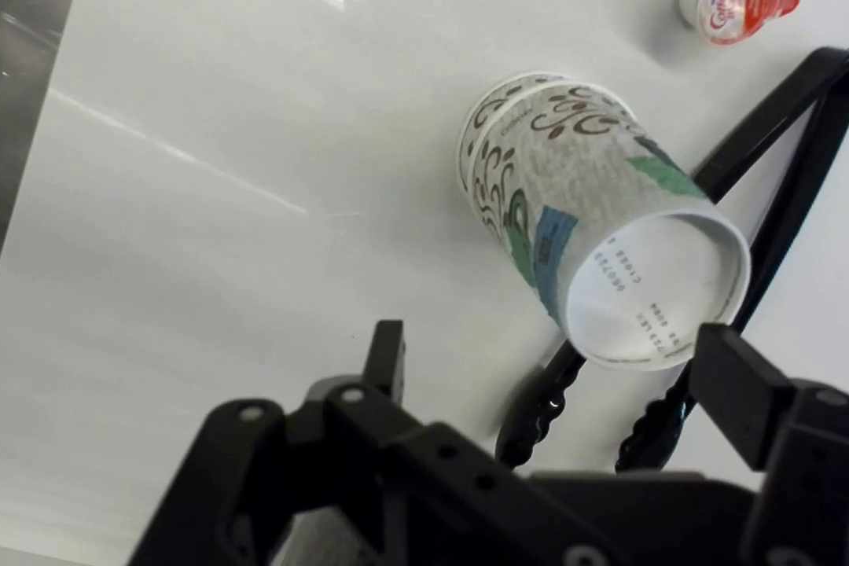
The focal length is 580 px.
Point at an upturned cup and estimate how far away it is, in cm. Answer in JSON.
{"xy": [608, 201], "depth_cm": 18.1}
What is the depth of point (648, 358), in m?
0.202
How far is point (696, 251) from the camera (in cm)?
18.3
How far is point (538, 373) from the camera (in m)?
0.382
